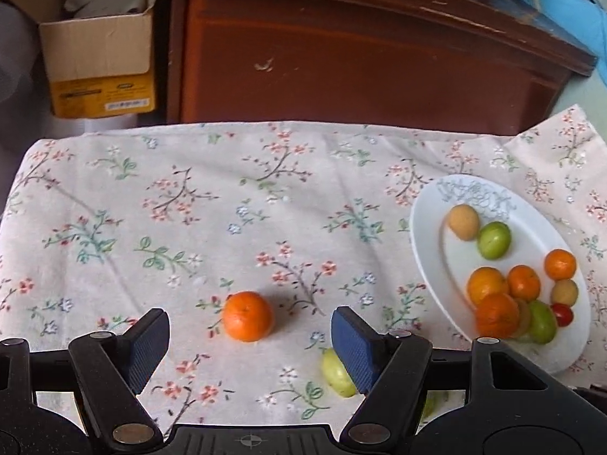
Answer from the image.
Between the loose mandarin near (x=247, y=316) and the counter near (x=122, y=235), how far is it, in cm?

11.0

Exceeds 2 cm in width: the loose mandarin? Return a boolean.

True

the loose mandarin or the counter nearer to camera

loose mandarin

